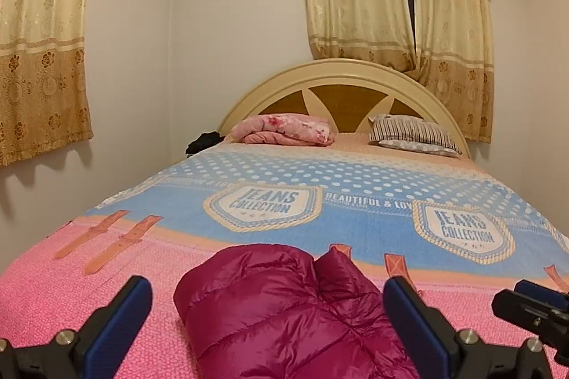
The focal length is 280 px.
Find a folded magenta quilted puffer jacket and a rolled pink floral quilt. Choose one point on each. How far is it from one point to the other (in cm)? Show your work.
Folded magenta quilted puffer jacket: pixel (300, 347), depth ≈ 21.3 cm
Rolled pink floral quilt: pixel (284, 130), depth ≈ 137.4 cm
Gap across the image ≈ 47.5 cm
Depth gap = 137.4 - 21.3 = 116.1 cm
Distance = sqrt(gap across the image^2 + depth gap^2) = sqrt(47.5^2 + 116.1^2) = 125.4 cm
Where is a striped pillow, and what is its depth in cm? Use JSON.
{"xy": [413, 134], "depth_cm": 142.0}
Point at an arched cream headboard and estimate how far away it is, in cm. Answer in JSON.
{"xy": [345, 71], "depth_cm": 162.9}
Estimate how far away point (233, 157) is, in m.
1.123
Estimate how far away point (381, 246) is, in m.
0.491
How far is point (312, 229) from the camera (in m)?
0.572
